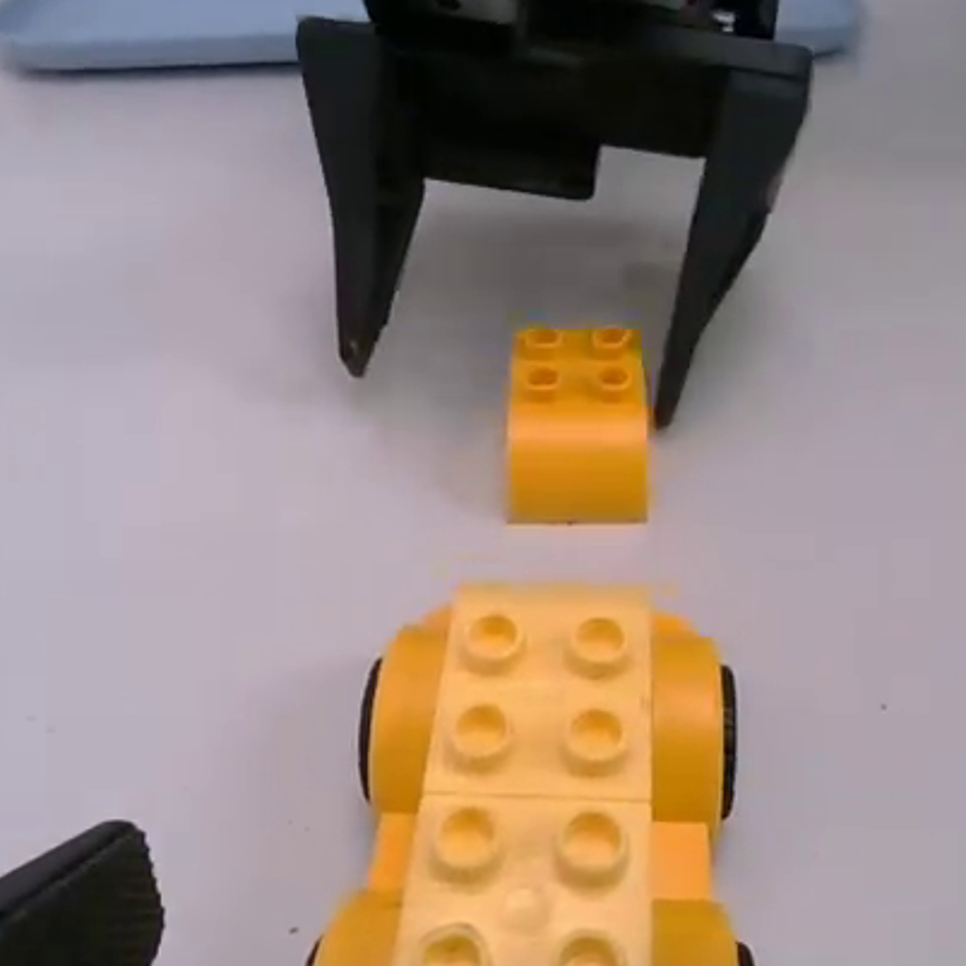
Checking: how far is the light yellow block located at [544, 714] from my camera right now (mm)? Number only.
139

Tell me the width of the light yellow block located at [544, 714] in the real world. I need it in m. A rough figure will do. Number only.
0.03

